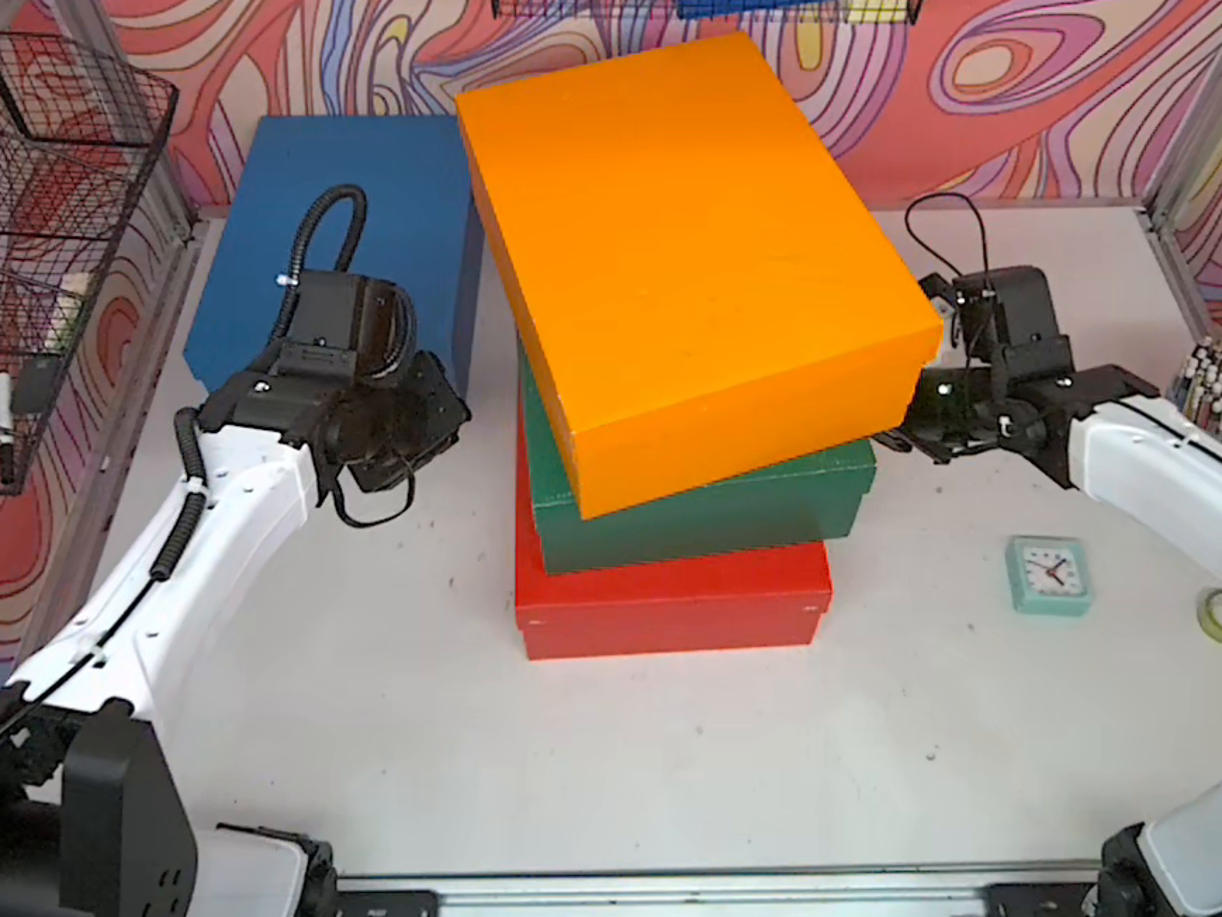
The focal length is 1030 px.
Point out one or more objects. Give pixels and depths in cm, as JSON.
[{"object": "small mint green clock", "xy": [1046, 577], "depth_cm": 91.4}]
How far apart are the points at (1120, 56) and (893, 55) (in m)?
0.243
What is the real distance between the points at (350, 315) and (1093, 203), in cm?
98.0
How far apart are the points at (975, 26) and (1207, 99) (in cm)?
29.3
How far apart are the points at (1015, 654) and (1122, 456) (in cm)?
39.0
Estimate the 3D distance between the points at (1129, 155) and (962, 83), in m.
0.249
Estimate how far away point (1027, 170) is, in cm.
124.6
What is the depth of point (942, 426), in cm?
77.5
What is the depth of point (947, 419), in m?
0.770
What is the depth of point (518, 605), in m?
0.800
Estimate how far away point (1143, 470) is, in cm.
58.4
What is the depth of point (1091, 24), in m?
1.091
